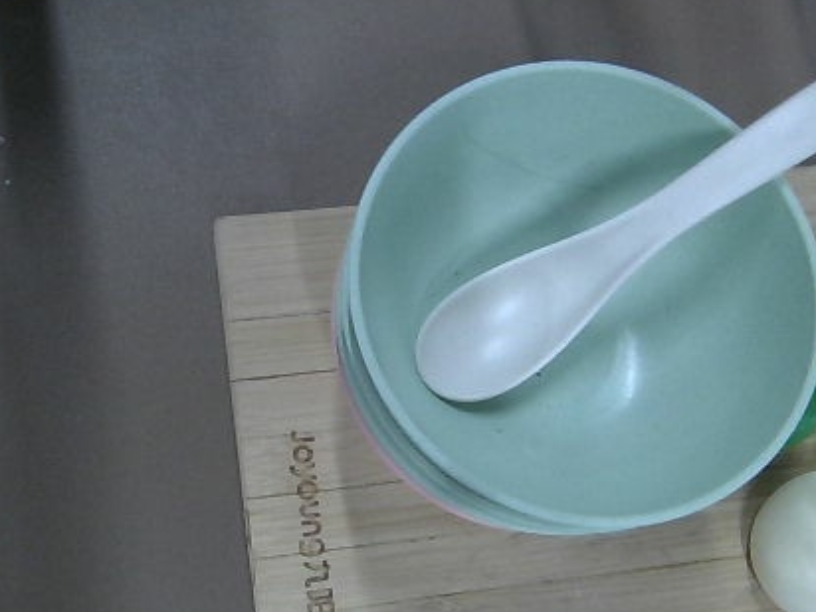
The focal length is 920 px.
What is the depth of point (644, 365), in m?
0.302
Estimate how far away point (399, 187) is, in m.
0.262
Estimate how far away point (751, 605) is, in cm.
36.2
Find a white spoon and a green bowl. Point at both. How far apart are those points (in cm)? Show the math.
White spoon: at (510, 319), depth ≈ 28.9 cm
Green bowl: at (690, 379), depth ≈ 29.1 cm
Offset in the image plane ≈ 6.1 cm
Depth offset = 29.1 - 28.9 = 0.2 cm
Distance = √(offset in the image plane² + depth offset²) = √(6.1² + 0.2²) = 6.1 cm
